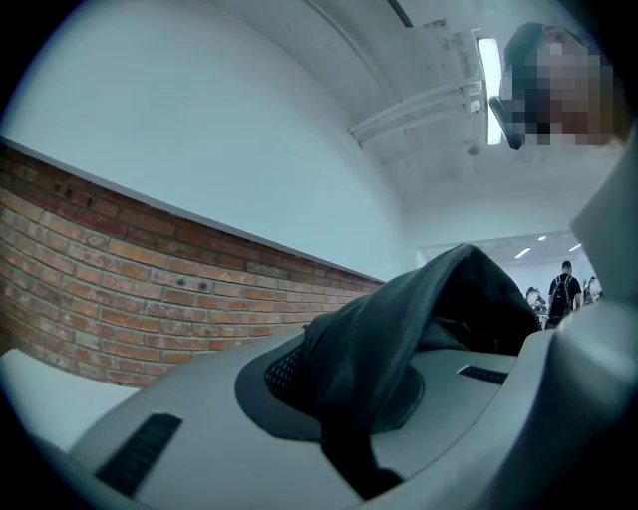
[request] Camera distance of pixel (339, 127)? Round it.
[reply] I'd say 1.1 m.
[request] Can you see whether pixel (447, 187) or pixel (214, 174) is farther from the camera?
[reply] Pixel (447, 187) is further away.
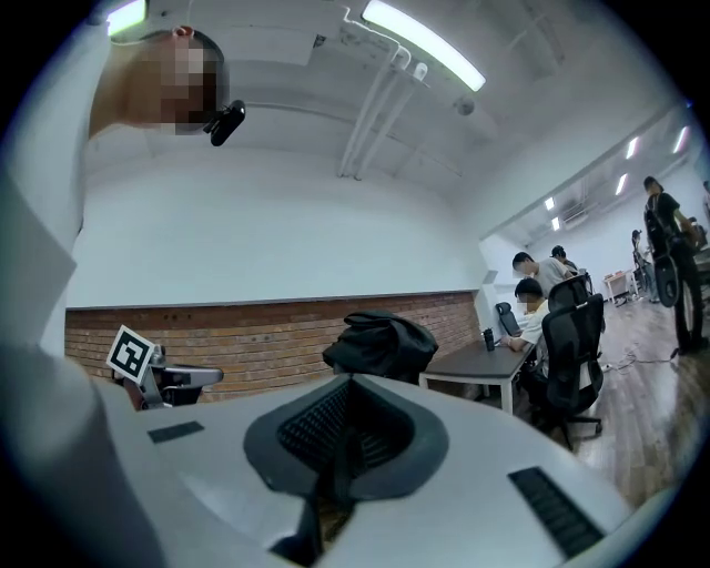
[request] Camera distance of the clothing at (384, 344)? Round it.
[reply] I'd say 0.5 m.
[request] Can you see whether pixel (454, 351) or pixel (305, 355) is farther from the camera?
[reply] Pixel (454, 351) is further away.
